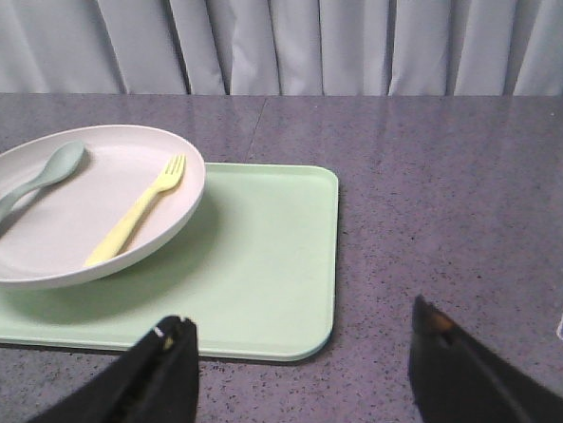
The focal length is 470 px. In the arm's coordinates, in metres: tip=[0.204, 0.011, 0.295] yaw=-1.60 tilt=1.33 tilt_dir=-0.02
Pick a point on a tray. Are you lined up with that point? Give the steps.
Tray: at (247, 270)
Spot straight below the gripper: below the image
Offset right in the image ≈ -0.054 m
Offset up in the image ≈ 0.236 m
Image right, in the arm's axes = (cos(yaw), sin(yaw)) = (cos(-1.60), sin(-1.60)) = (-0.029, -1.000)
Image up, in the arm's axes = (-sin(yaw), cos(yaw)) = (1.000, -0.029)
Move = offset right × image right + offset up × image up = -0.054 × (-0.029, -1.000) + 0.236 × (1.000, -0.029) = (0.238, 0.047) m
Target = tip + move = (0.204, 0.011) + (0.238, 0.047) = (0.442, 0.058) m
Distance to move = √(0.238² + 0.047²) = 0.243 m
Lined up (within 0.02 m)? 0.243 ≥ 0.02, so no
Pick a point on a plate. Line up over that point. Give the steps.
Plate: at (54, 227)
Spot straight below the gripper: below the image
Offset right in the image ≈ -0.249 m
Offset up in the image ≈ 0.301 m
Image right, in the arm's axes = (cos(yaw), sin(yaw)) = (cos(-1.60), sin(-1.60)) = (-0.029, -1.000)
Image up, in the arm's axes = (-sin(yaw), cos(yaw)) = (1.000, -0.029)
Move = offset right × image right + offset up × image up = -0.249 × (-0.029, -1.000) + 0.301 × (1.000, -0.029) = (0.308, 0.240) m
Target = tip + move = (0.204, 0.011) + (0.308, 0.240) = (0.512, 0.251) m
Distance to move = √(0.308² + 0.240²) = 0.390 m
Already lined up (within 0.02 m)? 0.390 ≥ 0.02, so no
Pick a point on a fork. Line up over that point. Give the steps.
Fork: at (171, 175)
Spot straight below the gripper: below the image
Offset right in the image ≈ -0.140 m
Offset up in the image ≈ 0.357 m
Image right, in the arm's axes = (cos(yaw), sin(yaw)) = (cos(-1.60), sin(-1.60)) = (-0.029, -1.000)
Image up, in the arm's axes = (-sin(yaw), cos(yaw)) = (1.000, -0.029)
Move = offset right × image right + offset up × image up = -0.140 × (-0.029, -1.000) + 0.357 × (1.000, -0.029) = (0.361, 0.130) m
Target = tip + move = (0.204, 0.011) + (0.361, 0.130) = (0.565, 0.141) m
Distance to move = √(0.361² + 0.130²) = 0.384 m
Already lined up (within 0.02 m)? 0.384 ≥ 0.02, so no
